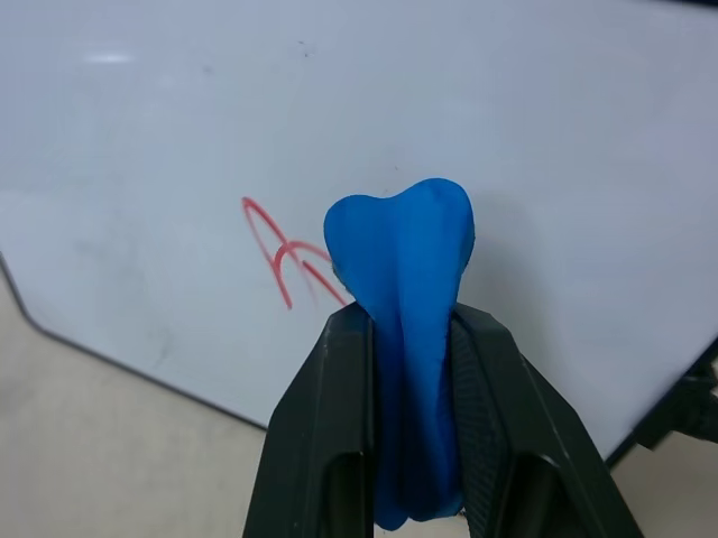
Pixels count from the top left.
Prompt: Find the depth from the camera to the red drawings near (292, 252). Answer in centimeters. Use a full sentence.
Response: Relative to the camera, the red drawings near (292, 252) sit at a depth of 17.0cm.

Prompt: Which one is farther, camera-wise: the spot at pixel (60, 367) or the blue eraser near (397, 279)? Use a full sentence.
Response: Seen from the camera, of the spot at pixel (60, 367) and the blue eraser near (397, 279) the further one is the spot at pixel (60, 367).

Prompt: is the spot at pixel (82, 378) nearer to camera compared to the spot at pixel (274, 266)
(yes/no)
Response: No

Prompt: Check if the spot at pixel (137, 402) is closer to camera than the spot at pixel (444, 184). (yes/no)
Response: No

